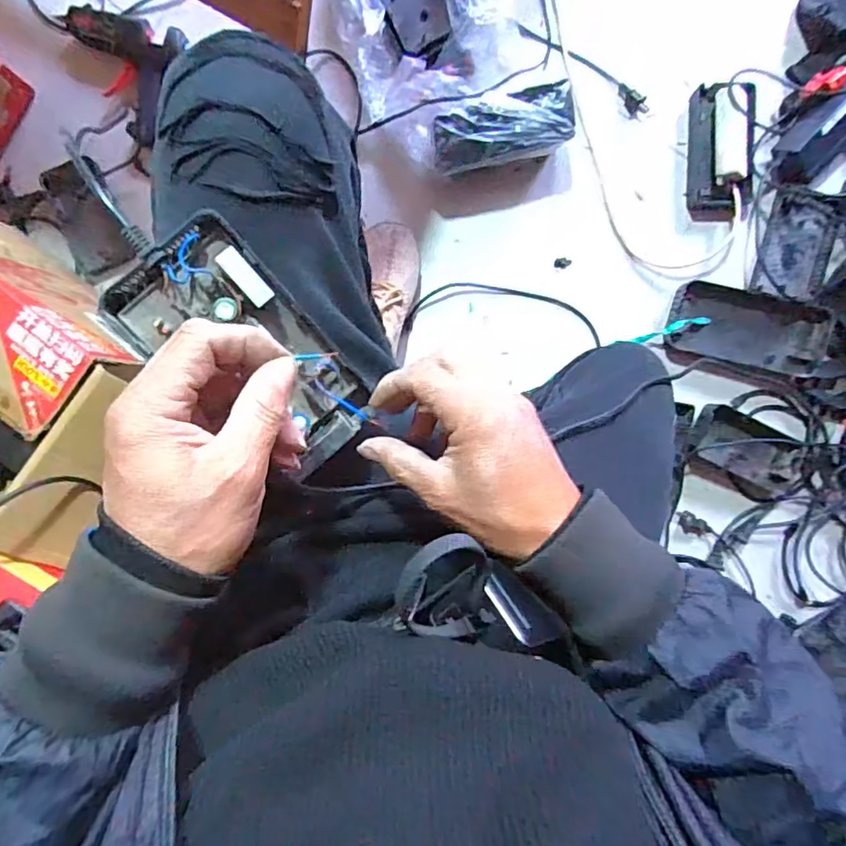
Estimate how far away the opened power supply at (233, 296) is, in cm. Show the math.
Edge pixels: (146, 254), (331, 458)
Actual size ≈ 17.0 cm
Apparent size = sqrt((331 - 146)^2 + (458 - 254)^2) = 275 px
Focal length ≈ 590 px
Distance = focal length * actual size / apparent size = 590 * 17.0 / 275 = 36.5 cm
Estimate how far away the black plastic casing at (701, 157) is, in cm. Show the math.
Edge pixels: (723, 83), (718, 223)
Actual size ≈ 19.7 cm
Apparent size = sqrt((723 - 718)^2 + (223 - 83)^2) = 140 px
Distance = focal length * actual size / apparent size = 590 * 19.7 / 140 = 83.0 cm
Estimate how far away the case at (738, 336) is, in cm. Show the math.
Edge pixels: (668, 316), (828, 348)
Actual size ≈ 24.1 cm
Apparent size = sqrt((828 - 668)^2 + (348 - 316)^2) = 163 px
Distance = focal length * actual size / apparent size = 590 * 24.1 / 163 = 87.2 cm
